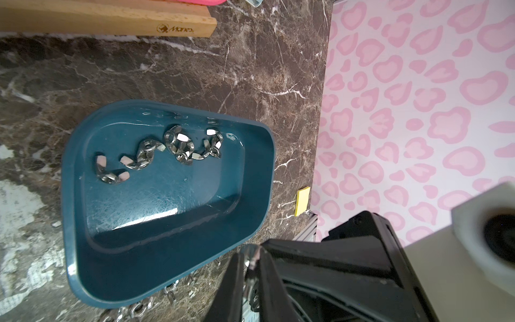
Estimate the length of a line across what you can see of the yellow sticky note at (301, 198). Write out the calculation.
True size ≈ 8.0 cm
Edges: (299, 214), (304, 188)
Size in the image = √((304 - 299)² + (214 - 188)²) = 26 px
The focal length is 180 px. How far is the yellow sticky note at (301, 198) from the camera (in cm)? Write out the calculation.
Depth = focal length × true size / size in the image = 180 × 8.0 / 26 = 55.4 cm
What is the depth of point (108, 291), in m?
0.149
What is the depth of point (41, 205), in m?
0.151
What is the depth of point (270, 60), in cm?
34.8
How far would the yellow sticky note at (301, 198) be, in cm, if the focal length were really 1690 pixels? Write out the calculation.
Depth = focal length × true size / size in the image = 1690 × 8.0 / 26 = 520.0 cm
